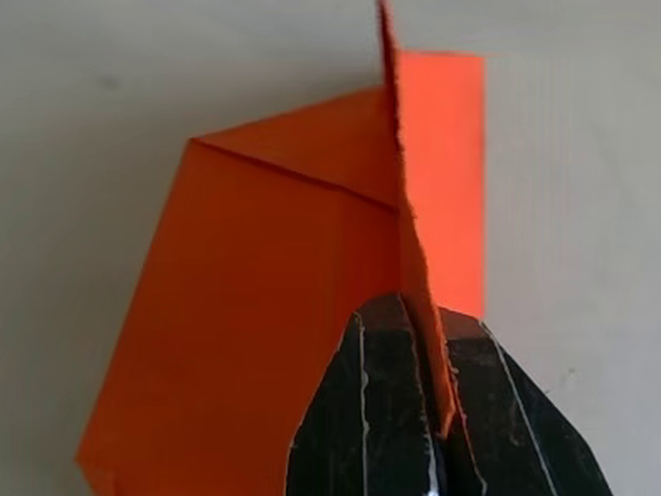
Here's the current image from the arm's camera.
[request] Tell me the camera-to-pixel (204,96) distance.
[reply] Pixel (204,96) sits 15.2 centimetres from the camera.
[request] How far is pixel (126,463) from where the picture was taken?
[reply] The range from the camera to pixel (126,463) is 9.9 centimetres.
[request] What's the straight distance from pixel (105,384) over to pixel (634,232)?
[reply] A string stretched from pixel (105,384) to pixel (634,232) would measure 14.8 centimetres.
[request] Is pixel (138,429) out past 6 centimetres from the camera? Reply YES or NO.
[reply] YES.
